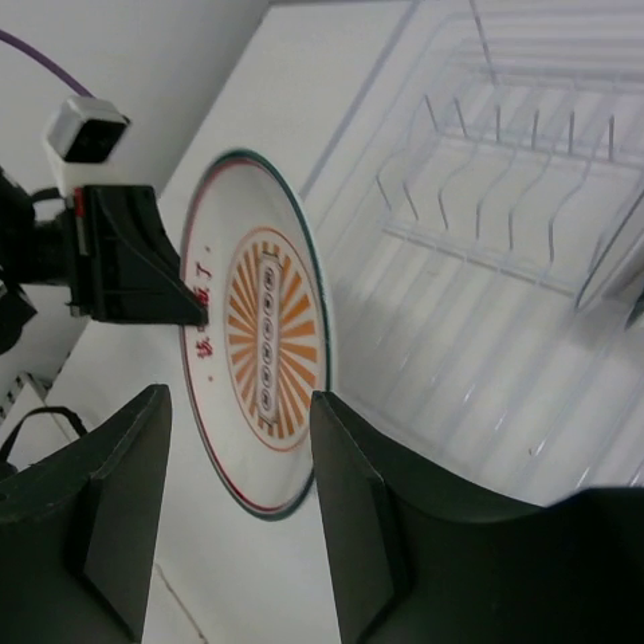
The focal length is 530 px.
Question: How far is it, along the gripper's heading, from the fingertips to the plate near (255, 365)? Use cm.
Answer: 10 centimetres

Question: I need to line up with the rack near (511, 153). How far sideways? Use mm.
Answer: right: 241 millimetres

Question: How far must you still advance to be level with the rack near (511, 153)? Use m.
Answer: 0.34 metres

